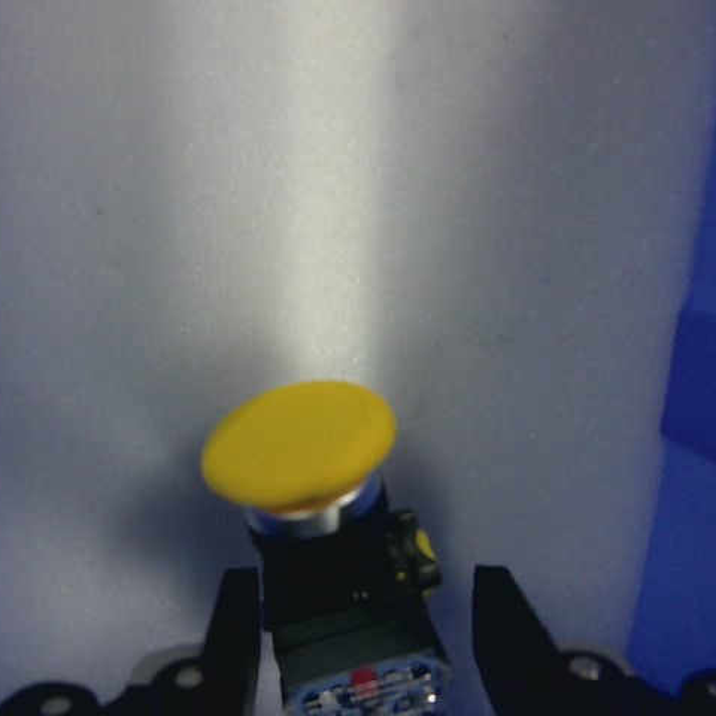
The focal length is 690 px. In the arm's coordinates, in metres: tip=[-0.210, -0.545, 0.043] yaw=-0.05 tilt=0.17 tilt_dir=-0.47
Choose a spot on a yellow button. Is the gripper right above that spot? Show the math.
Yellow button: pixel (299, 446)
Where the gripper would land: (365, 607)
Offset right in the picture ≈ -0.016 m
Offset up in the picture ≈ 0.042 m
Picture right, in the arm's axes = (cos(yaw), sin(yaw)) = (cos(-0.05), sin(-0.05)) = (0.999, -0.050)
Picture up, in the arm's axes = (-sin(yaw), cos(yaw)) = (0.050, 0.999)
Move = offset right × picture right + offset up × picture up = -0.016 × (0.999, -0.050) + 0.042 × (0.050, 0.999) = (-0.014, 0.043) m
Goal = tip + move = (-0.210, -0.545) + (-0.014, 0.043) = (-0.224, -0.502) m
Distance to move = √((-0.014)² + 0.043²) = 0.045 m
Lined up (within 0.02 m)? 0.045 ≥ 0.02, so no
